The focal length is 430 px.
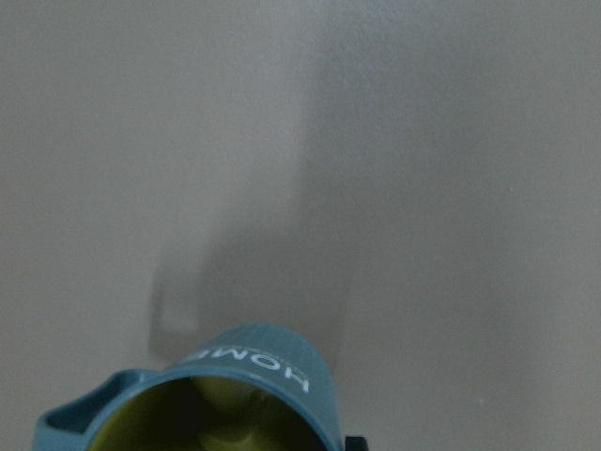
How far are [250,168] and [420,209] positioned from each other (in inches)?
3.96

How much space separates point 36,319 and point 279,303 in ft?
0.456

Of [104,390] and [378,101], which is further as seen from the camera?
[378,101]

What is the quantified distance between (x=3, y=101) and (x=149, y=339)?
0.546ft

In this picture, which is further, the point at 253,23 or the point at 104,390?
the point at 253,23

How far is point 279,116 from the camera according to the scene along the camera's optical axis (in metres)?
0.254

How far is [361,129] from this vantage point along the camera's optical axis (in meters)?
0.253

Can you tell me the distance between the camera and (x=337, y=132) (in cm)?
25.3

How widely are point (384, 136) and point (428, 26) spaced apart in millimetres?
71

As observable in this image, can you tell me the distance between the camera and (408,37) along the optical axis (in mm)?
256

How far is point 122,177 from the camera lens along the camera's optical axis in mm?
252

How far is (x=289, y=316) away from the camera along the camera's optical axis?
0.245 metres

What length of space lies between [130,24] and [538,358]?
0.305m

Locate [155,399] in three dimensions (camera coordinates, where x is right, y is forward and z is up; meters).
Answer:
(-0.058, 0.173, -0.070)

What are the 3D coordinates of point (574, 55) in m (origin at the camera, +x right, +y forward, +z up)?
(0.160, 0.254, 0.099)

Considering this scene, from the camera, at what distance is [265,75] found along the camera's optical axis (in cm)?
25.6

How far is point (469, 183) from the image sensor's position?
24.9cm

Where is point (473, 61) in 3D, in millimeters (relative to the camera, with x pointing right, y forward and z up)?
(101, 255, 95)

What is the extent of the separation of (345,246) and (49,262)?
0.558 ft

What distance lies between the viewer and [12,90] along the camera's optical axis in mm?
257
